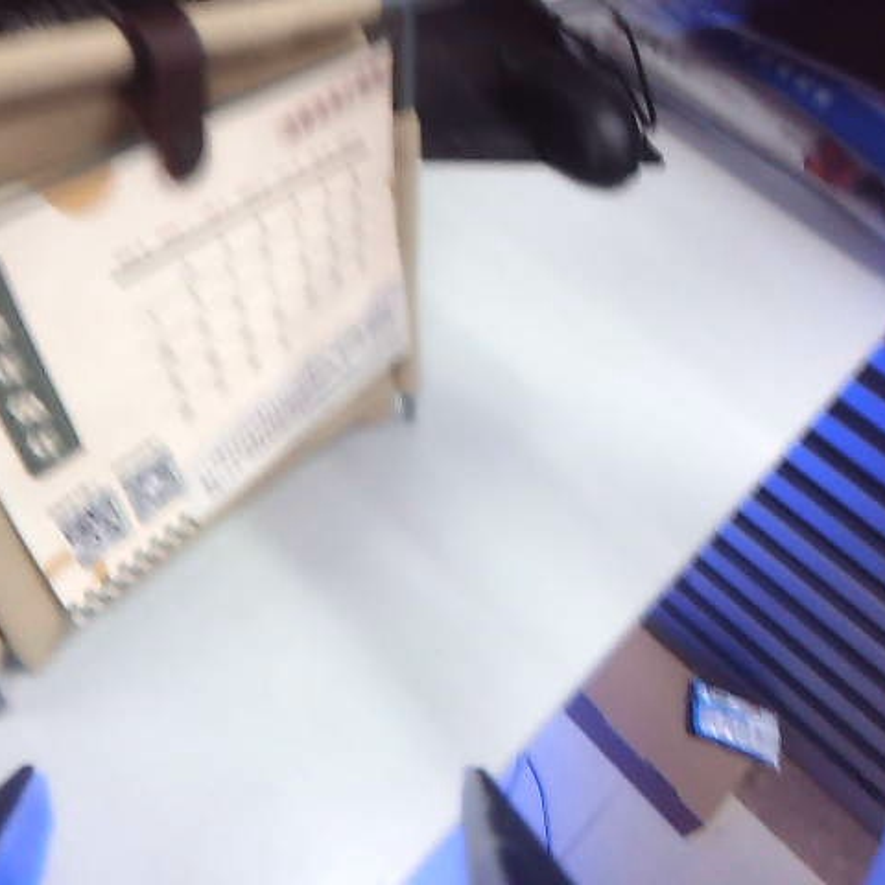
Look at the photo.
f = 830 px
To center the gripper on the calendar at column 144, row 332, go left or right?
left
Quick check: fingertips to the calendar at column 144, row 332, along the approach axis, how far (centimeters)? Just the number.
14.6
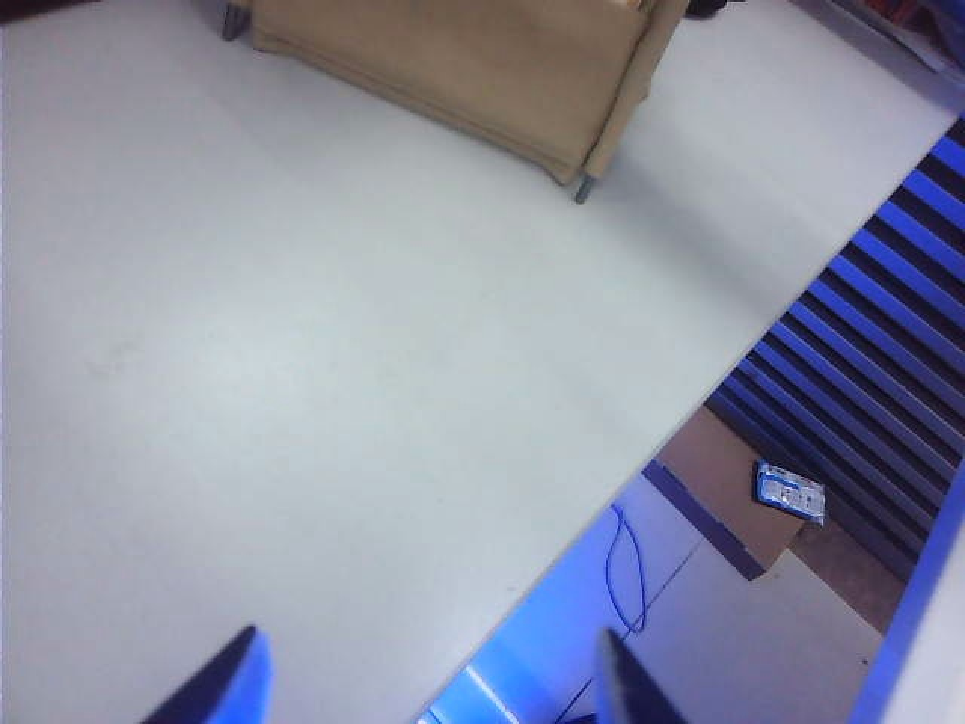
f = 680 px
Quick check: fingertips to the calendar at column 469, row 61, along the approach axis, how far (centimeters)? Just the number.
27.2
